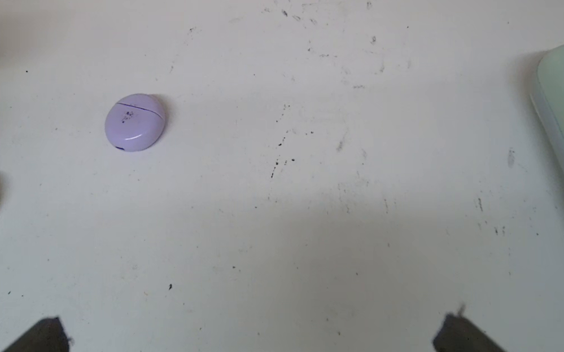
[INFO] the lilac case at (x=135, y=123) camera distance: 29.4 cm.
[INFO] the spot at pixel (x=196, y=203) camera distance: 28.3 cm.
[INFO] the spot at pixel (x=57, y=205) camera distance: 28.9 cm.
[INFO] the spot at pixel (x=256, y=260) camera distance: 26.3 cm.
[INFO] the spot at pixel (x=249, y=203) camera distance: 28.1 cm.
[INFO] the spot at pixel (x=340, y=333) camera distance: 24.2 cm.
